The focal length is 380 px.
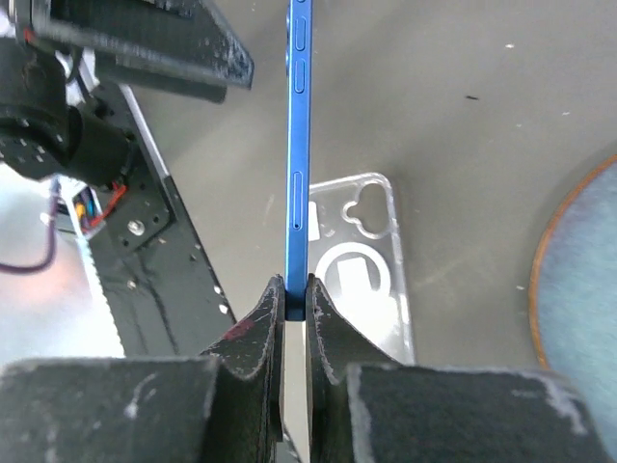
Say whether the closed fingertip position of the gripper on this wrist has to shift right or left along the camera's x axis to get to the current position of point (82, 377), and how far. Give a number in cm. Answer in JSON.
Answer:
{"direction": "left", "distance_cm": 1.7}

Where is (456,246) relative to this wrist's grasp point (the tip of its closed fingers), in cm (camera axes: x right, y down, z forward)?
(10.4, -1.2, 10.5)

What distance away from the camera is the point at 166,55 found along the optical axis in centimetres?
15.4

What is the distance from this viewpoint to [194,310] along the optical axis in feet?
1.058

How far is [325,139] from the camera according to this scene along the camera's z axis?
1.000 ft

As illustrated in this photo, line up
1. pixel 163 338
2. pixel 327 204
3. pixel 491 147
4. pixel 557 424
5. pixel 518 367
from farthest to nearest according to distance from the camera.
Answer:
pixel 163 338, pixel 327 204, pixel 491 147, pixel 518 367, pixel 557 424

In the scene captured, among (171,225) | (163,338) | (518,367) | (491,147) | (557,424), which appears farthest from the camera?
(171,225)

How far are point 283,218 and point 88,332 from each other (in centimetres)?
22.7

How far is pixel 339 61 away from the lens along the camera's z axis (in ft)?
1.023

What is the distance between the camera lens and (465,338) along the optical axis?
0.798 ft

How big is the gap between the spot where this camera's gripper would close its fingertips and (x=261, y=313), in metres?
0.045

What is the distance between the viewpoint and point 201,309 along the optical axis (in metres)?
0.320

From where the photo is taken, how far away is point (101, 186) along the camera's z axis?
1.206 feet

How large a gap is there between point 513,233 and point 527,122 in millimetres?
77

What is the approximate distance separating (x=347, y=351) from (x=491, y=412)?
0.161 feet

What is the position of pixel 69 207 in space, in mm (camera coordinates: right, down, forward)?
(-257, -29, 403)

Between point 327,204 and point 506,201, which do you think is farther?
point 327,204

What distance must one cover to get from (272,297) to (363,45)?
26.2 centimetres

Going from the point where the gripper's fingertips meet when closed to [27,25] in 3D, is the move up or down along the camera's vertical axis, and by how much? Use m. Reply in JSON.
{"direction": "up", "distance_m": 0.093}

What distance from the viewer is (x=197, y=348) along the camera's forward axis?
1.030 feet

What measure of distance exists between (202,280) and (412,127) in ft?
0.690

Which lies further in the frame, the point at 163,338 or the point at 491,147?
the point at 163,338

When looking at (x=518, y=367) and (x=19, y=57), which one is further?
(x=19, y=57)

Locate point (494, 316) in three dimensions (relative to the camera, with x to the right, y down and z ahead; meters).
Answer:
(0.118, 0.052, 0.239)

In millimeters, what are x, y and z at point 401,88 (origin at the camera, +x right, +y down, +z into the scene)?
(71, -112, 288)

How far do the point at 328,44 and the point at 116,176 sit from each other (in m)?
0.232

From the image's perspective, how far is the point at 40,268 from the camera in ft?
1.325
